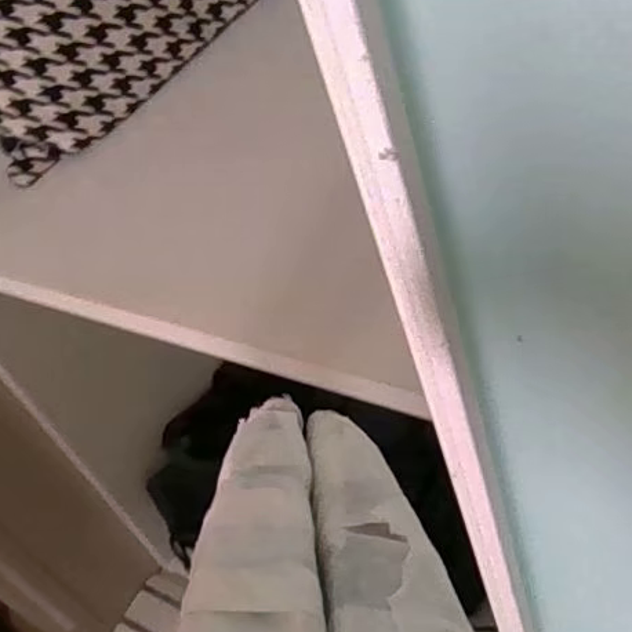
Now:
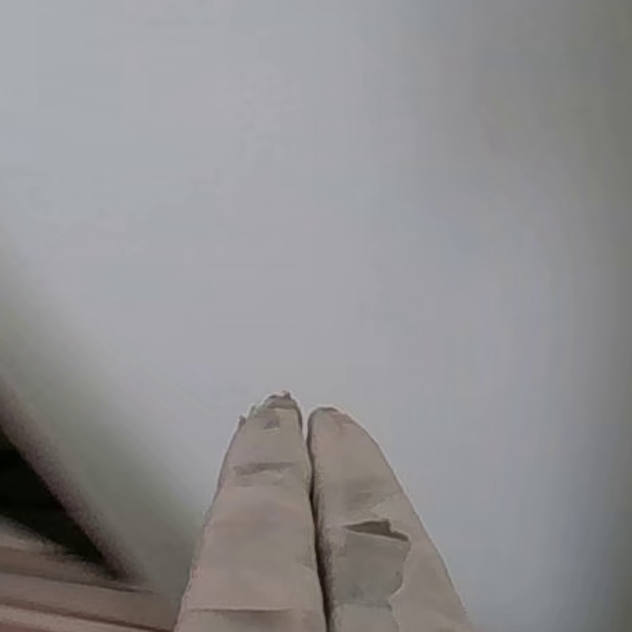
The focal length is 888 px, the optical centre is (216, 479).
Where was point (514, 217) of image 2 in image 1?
out of view
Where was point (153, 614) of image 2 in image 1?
out of view
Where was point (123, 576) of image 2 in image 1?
out of view
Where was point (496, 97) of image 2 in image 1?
out of view
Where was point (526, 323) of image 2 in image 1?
out of view
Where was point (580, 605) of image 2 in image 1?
out of view
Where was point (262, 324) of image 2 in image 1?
out of view
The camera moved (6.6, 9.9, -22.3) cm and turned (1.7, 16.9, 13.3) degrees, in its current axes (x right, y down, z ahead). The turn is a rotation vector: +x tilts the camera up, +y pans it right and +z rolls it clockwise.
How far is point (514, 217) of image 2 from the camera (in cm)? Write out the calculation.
Same point in image 1: out of view, so can't triangulate
Depth by eye ≈ 35.9 cm
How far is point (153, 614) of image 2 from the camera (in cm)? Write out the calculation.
Same point in image 1: out of view, so can't triangulate
Depth by eye ≈ 101.0 cm
